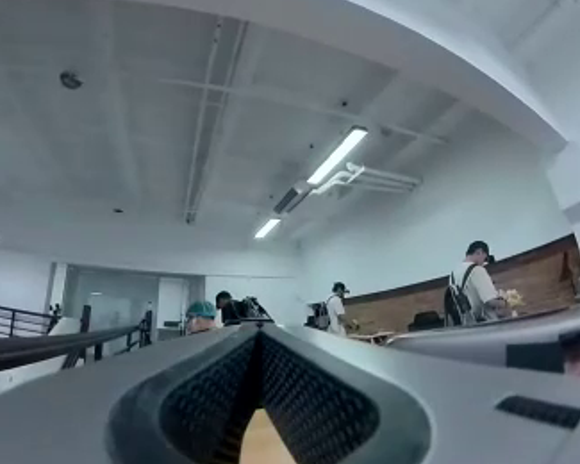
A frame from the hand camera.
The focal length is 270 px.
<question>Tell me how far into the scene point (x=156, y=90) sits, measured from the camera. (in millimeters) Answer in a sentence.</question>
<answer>The distance from the camera to point (x=156, y=90) is 2546 millimeters.</answer>
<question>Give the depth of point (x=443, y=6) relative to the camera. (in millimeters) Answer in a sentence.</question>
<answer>From where the picture was taken, point (x=443, y=6) is about 1522 millimeters away.</answer>
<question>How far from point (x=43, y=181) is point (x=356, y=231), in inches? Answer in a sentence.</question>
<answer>The segment joining point (x=356, y=231) and point (x=43, y=181) has a length of 238.9 inches.</answer>
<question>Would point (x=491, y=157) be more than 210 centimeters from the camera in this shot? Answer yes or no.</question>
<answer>yes</answer>
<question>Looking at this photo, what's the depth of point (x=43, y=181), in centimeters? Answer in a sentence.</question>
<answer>From where the picture was taken, point (x=43, y=181) is about 388.4 centimeters away.</answer>
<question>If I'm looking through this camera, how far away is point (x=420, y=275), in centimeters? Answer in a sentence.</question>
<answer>The camera is separated from point (x=420, y=275) by 368.5 centimeters.</answer>
